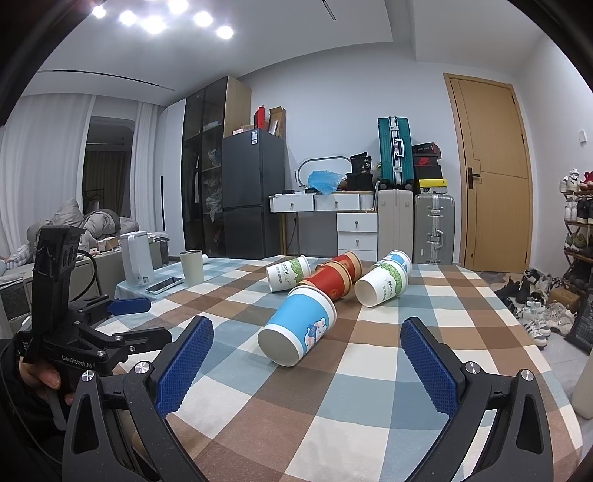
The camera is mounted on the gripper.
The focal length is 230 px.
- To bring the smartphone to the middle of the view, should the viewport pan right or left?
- Left.
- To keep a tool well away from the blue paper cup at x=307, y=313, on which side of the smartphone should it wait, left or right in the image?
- Left.
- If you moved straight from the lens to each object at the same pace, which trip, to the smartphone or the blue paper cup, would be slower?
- The smartphone.
